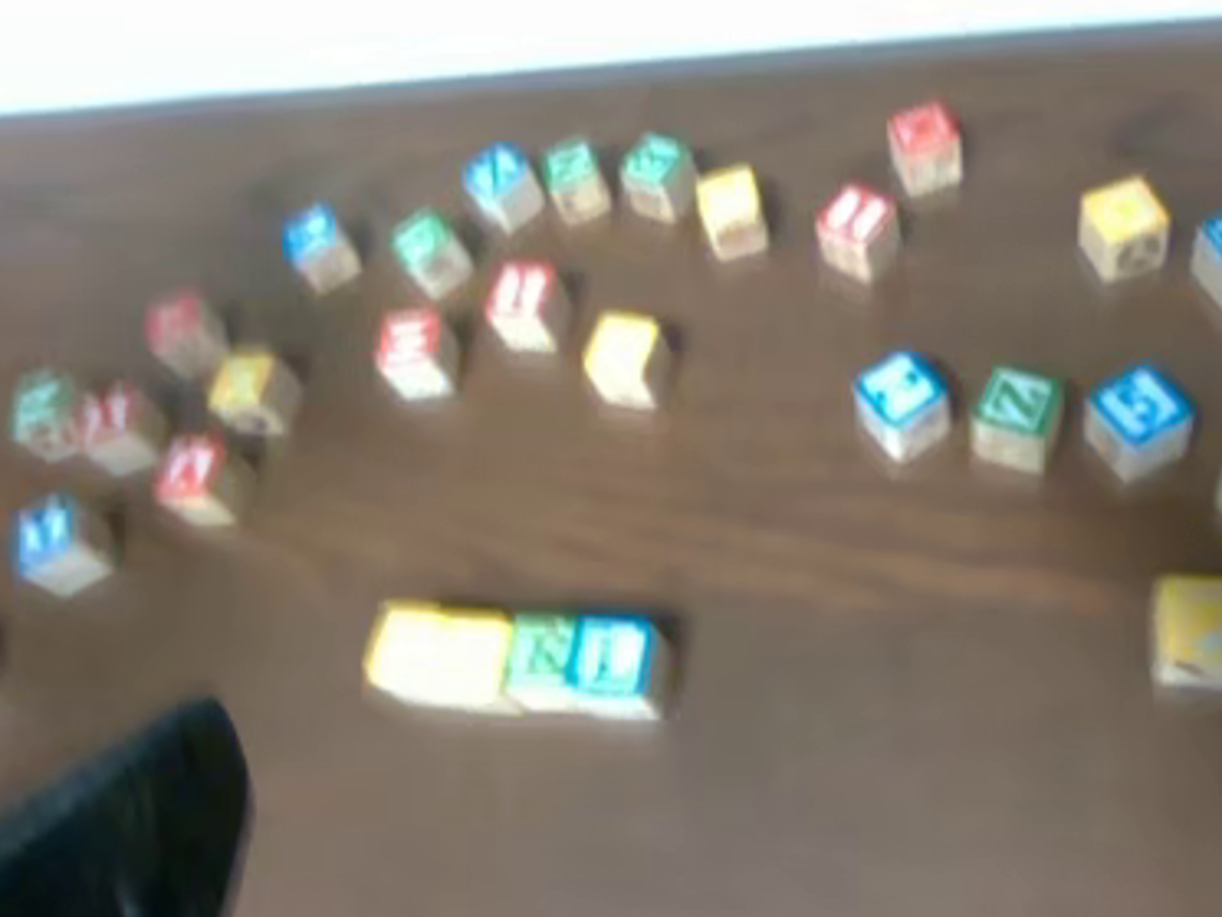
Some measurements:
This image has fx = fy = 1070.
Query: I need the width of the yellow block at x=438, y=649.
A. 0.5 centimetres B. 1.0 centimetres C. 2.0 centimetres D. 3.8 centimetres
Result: D
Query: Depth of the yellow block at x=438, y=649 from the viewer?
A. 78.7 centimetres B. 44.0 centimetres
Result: B
